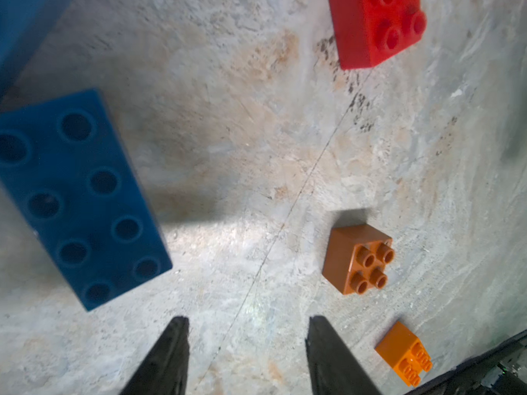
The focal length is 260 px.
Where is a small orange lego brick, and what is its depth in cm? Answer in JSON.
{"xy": [401, 350], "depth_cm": 21.0}
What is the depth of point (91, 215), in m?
0.079
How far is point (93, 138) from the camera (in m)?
0.072
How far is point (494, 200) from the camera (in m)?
0.239
